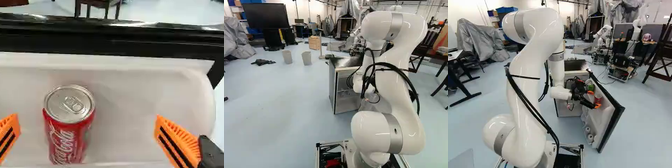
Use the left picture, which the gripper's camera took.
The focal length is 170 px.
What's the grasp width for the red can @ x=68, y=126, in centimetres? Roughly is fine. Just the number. 5
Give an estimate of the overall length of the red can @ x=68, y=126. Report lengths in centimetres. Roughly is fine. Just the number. 10
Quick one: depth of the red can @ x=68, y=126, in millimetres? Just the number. 167
